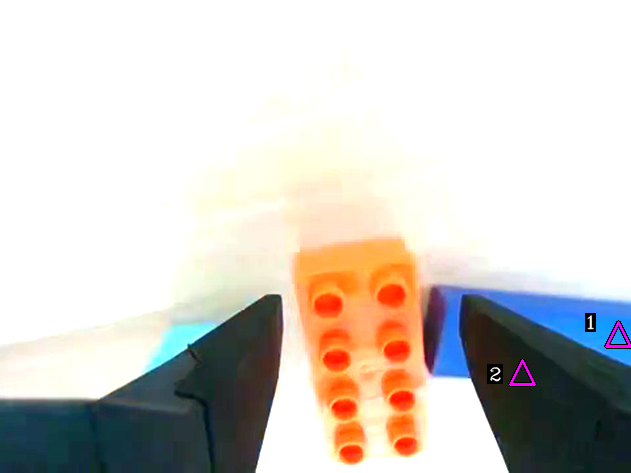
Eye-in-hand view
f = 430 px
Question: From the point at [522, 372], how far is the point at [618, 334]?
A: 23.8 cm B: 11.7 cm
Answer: B

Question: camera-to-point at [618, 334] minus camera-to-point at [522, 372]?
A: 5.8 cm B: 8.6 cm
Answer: B

